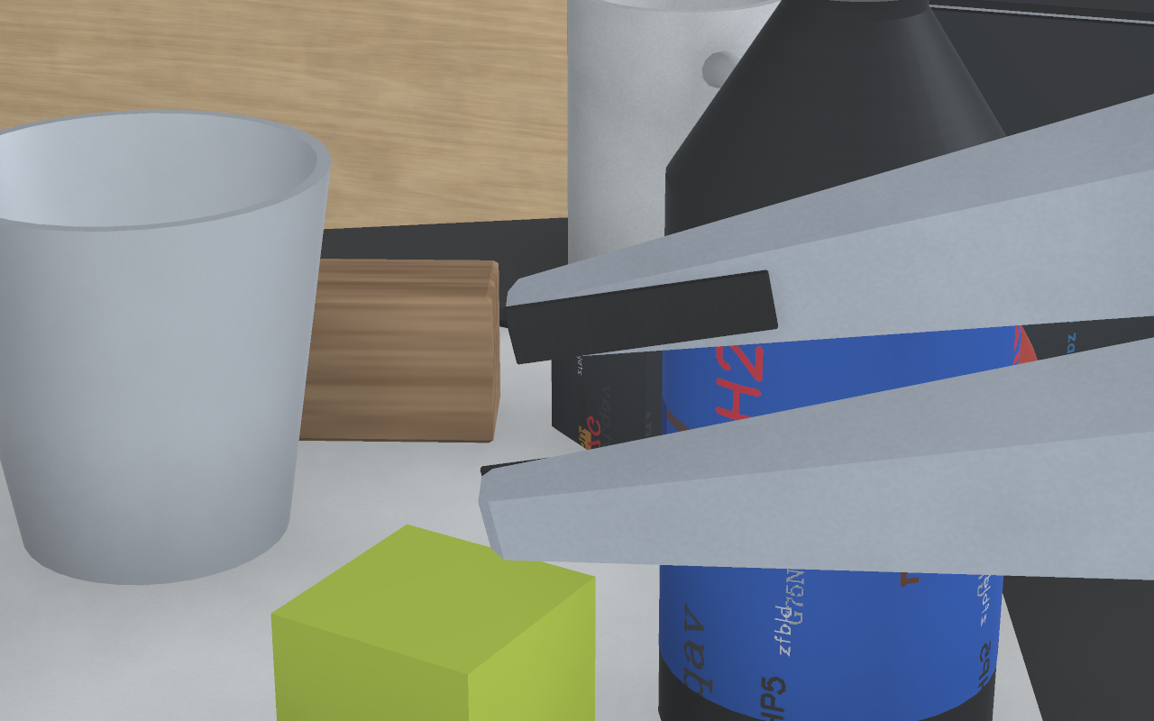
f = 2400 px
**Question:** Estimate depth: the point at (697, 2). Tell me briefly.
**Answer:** Its depth is about 719 millimetres.

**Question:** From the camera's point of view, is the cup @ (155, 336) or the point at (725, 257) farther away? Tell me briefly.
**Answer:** the cup @ (155, 336)

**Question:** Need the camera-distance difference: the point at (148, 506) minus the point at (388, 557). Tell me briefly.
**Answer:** About 70 millimetres further away.

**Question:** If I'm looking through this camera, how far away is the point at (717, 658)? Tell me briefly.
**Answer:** 447 millimetres or so.

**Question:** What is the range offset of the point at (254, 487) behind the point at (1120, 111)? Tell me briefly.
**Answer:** I'd say 186 millimetres.

